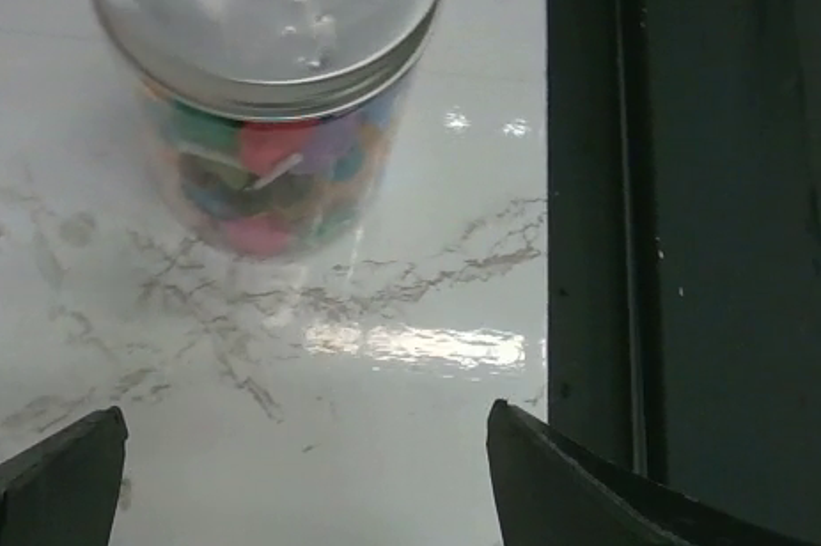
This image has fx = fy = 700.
- How far am I from the jar at (x=265, y=105), measured at the fingertips? A rough figure will do. Don't use digits.
- Seven centimetres.
